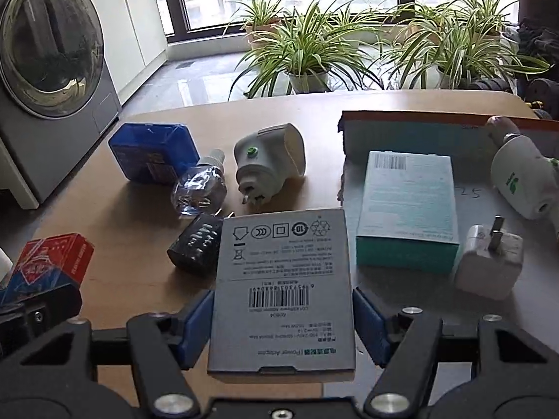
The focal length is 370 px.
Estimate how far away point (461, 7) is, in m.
1.267
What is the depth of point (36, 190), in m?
0.949
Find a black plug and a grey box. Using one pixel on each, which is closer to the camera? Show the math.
Black plug: pixel (197, 243), depth ≈ 26.3 cm
Grey box: pixel (283, 292), depth ≈ 13.0 cm
Comparison: 13.0 < 26.3
Answer: grey box
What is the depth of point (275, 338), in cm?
12.0
